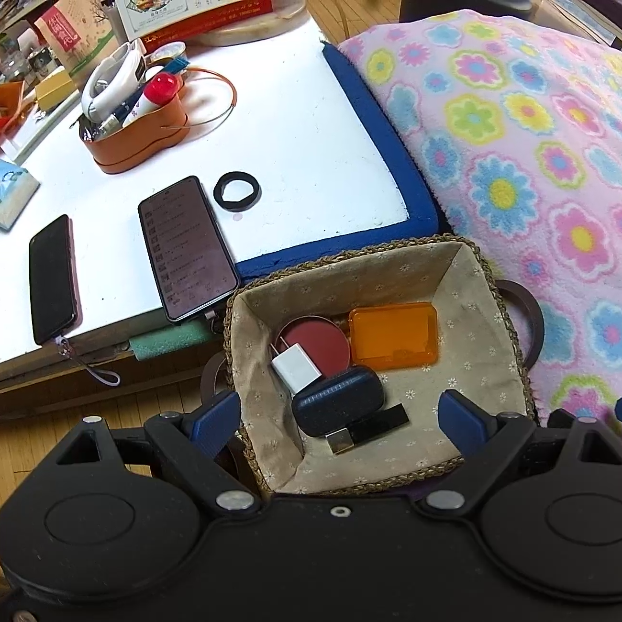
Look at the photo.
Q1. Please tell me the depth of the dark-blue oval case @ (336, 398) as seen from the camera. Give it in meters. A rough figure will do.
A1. About 0.32 meters from the camera.

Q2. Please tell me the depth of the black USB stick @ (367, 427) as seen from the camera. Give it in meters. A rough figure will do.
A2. About 0.33 meters from the camera.

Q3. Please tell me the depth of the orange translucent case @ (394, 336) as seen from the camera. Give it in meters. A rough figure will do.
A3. About 0.36 meters from the camera.

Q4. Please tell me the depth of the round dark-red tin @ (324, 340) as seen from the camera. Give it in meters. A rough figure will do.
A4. About 0.35 meters from the camera.

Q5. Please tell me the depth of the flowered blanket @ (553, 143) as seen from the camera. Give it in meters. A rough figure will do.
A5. About 0.28 meters from the camera.

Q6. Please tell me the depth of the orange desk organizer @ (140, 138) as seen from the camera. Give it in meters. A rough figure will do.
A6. About 0.35 meters from the camera.

